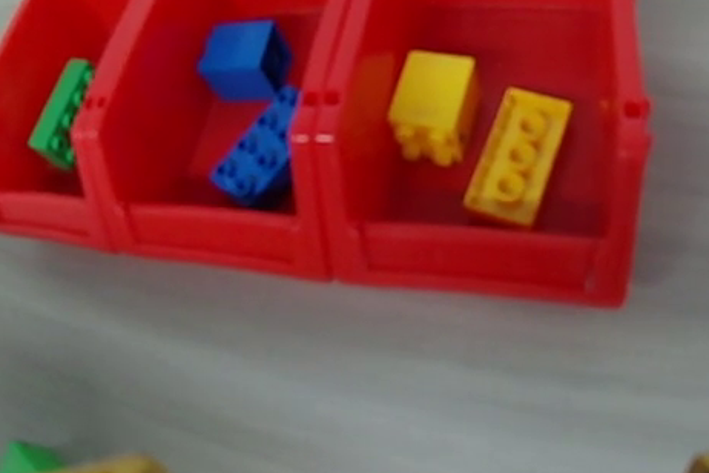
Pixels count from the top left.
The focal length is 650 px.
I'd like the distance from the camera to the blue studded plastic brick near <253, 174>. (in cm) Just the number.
30.4

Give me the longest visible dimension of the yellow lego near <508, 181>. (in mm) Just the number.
62

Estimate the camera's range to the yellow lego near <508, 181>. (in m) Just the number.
0.284

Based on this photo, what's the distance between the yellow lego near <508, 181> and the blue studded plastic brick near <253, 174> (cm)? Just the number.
12.2

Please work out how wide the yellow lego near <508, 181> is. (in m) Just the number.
0.032

